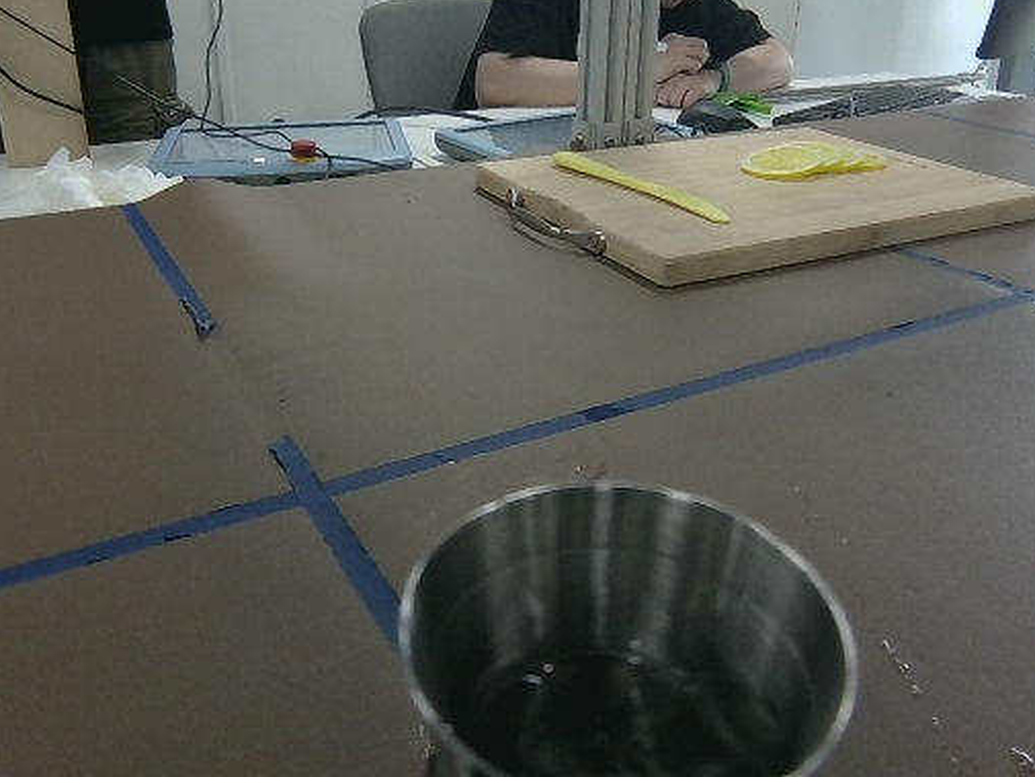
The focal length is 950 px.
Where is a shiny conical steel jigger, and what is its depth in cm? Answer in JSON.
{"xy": [599, 628], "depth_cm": 25.8}
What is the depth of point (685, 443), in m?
0.368
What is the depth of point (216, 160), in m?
1.089
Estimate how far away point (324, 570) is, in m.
0.295
